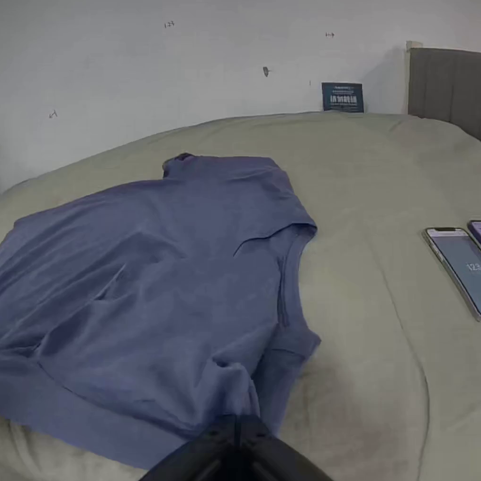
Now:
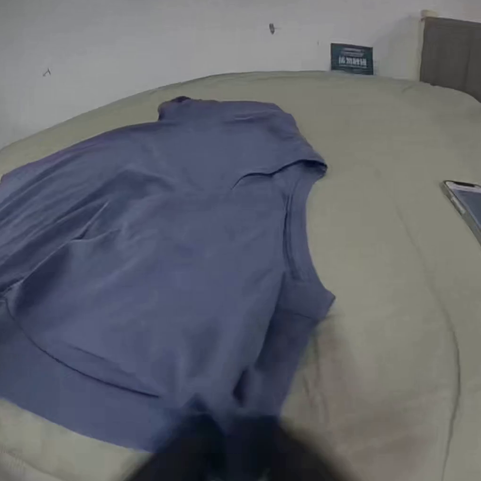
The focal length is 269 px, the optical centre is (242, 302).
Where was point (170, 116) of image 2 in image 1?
[174, 173]
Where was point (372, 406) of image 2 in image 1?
[351, 442]
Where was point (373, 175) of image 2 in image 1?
[359, 231]
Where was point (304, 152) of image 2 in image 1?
[297, 215]
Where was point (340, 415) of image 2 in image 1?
[323, 450]
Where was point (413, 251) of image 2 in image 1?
[391, 305]
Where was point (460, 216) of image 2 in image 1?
[439, 264]
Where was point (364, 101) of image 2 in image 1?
[353, 147]
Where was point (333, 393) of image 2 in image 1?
[318, 433]
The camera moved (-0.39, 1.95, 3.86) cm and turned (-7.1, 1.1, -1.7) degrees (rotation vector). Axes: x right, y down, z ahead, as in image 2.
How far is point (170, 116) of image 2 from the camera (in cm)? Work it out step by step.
Same point in image 1: (174, 173)
Lens distortion: too large to triangulate
Estimated depth ≈ 35.1 cm
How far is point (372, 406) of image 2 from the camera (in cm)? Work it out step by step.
Same point in image 1: (351, 442)
Lens distortion: too large to triangulate
Estimated depth ≈ 13.1 cm
